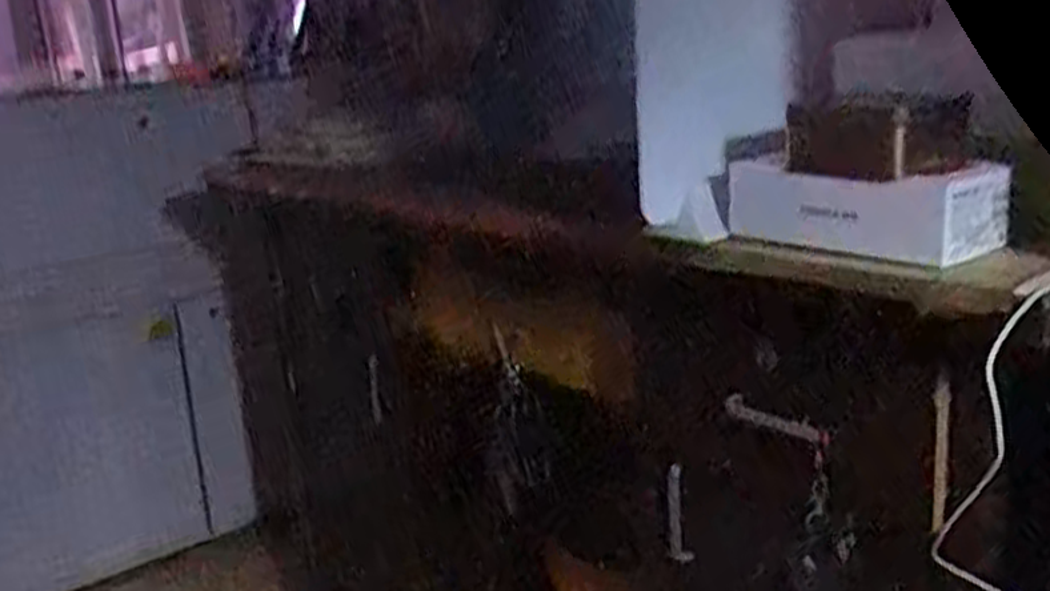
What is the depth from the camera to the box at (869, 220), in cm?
71.1
